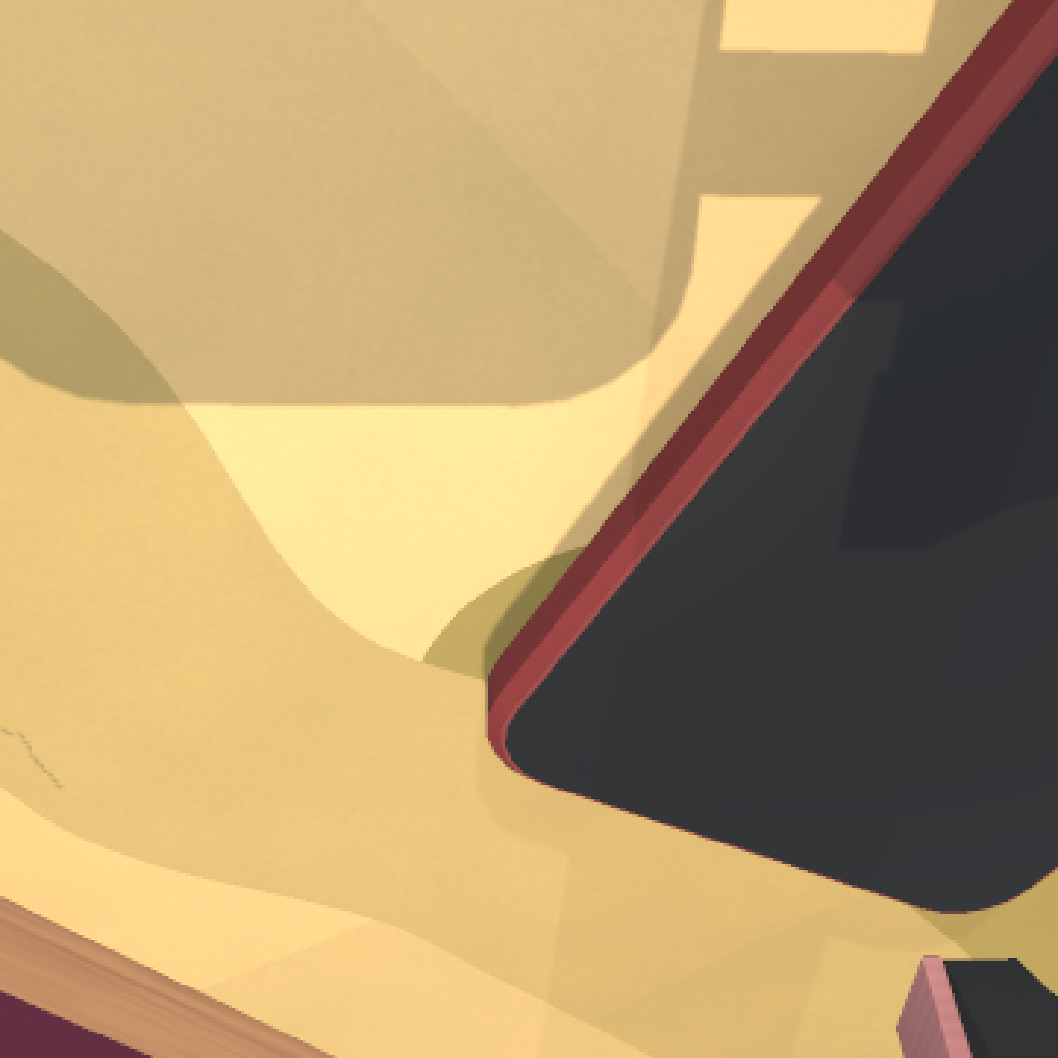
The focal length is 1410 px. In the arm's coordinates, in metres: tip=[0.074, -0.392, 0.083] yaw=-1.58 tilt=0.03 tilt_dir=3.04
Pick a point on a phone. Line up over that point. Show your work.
Phone: at (1033, 459)
Going straight down, the gripper lands at: (404, 597)
Offset right in the image ~ 0.056 m
Offset up in the image ~ 0.025 m
Image right, in the arm's axes = (cos(yaw), sin(yaw)) = (cos(-1.58), sin(-1.58)) = (-0.009, -1.000)
Image up, in the arm's axes = (-sin(yaw), cos(yaw)) = (1.000, -0.009)
Move = offset right * image right + offset up * image up = 0.056 * (-0.009, -1.000) + 0.025 * (1.000, -0.009) = (0.024, -0.056) m
Target = tip + move = (0.074, -0.392) + (0.024, -0.056) = (0.098, -0.448) m
Distance to move = sqrt(0.024**2 + (-0.056)**2) = 0.061 m
Already lined up (within 0.02 m)? 0.061 >= 0.02, so no
